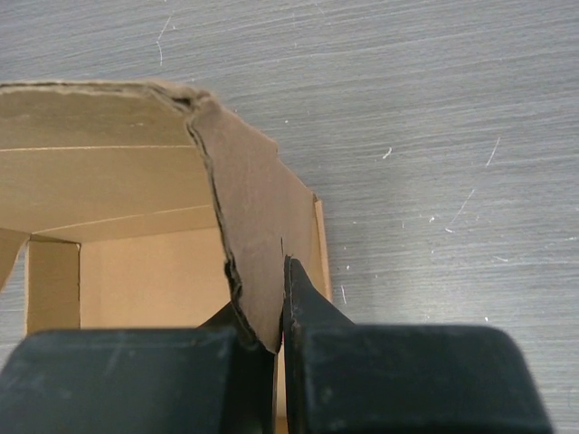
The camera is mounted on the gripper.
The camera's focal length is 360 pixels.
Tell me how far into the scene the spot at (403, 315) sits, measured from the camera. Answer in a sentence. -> It's 313 mm away.
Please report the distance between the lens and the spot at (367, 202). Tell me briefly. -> 328 mm.
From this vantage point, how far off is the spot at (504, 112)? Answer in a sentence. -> Its depth is about 318 mm.
